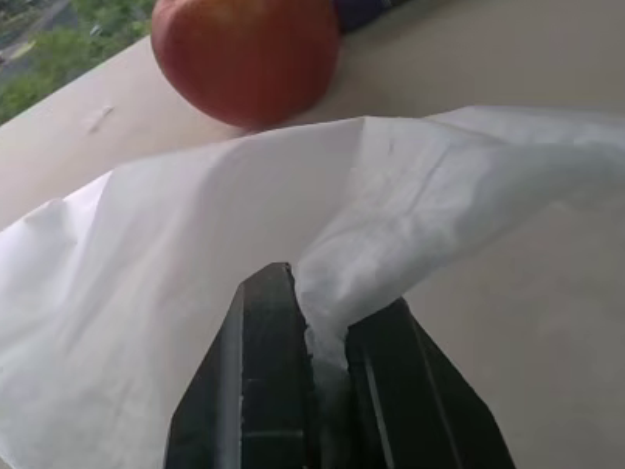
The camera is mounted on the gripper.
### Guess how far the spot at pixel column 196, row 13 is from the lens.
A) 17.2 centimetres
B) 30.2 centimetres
B)

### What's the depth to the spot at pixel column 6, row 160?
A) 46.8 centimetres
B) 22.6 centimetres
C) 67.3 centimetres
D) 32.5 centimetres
A)

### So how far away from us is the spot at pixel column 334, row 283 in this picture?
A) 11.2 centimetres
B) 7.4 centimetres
B)

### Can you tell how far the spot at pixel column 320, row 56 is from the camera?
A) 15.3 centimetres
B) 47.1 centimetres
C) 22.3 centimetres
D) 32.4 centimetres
D)

